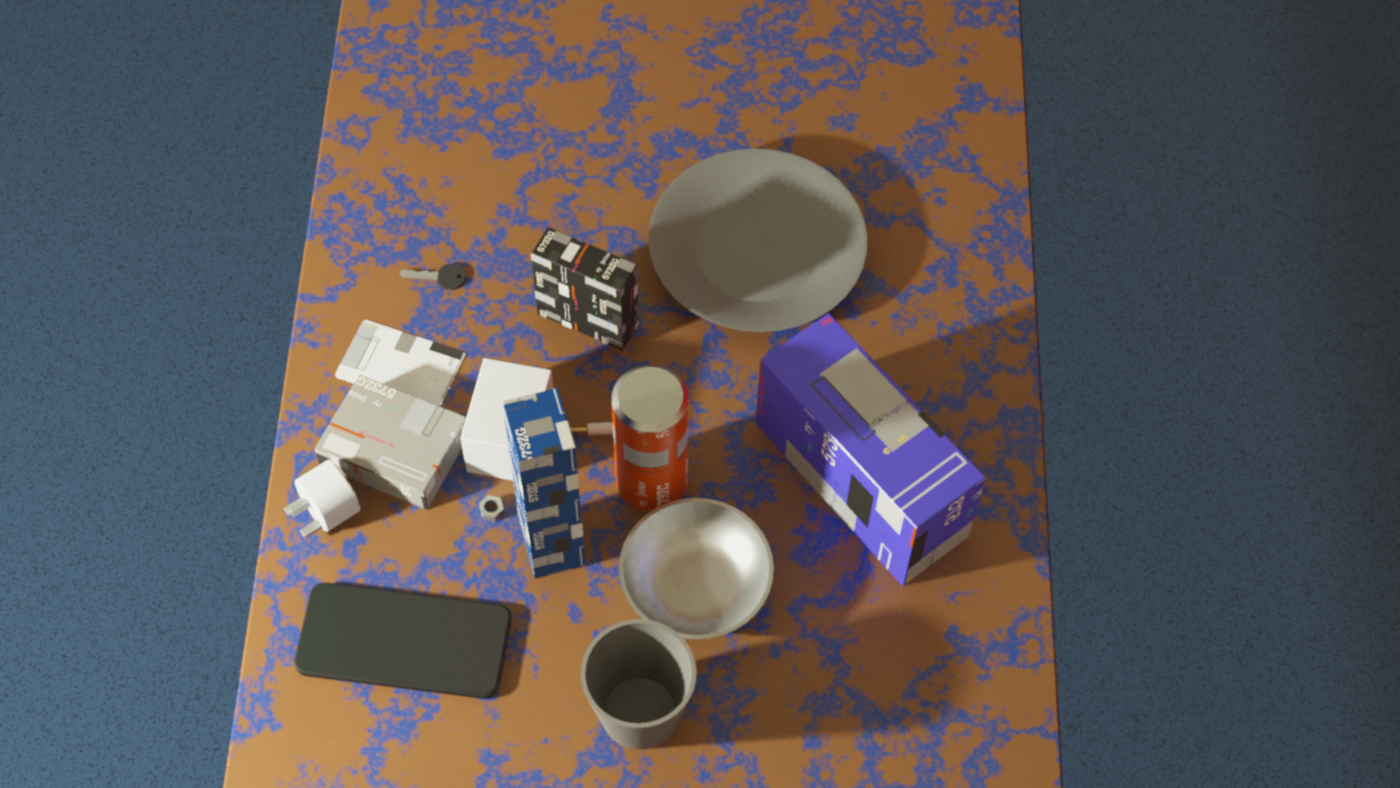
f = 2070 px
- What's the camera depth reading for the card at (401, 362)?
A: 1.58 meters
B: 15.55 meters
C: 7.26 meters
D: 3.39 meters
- A
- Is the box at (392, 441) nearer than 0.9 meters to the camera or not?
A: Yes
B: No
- B
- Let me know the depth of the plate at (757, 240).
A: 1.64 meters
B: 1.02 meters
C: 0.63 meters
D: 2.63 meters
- A
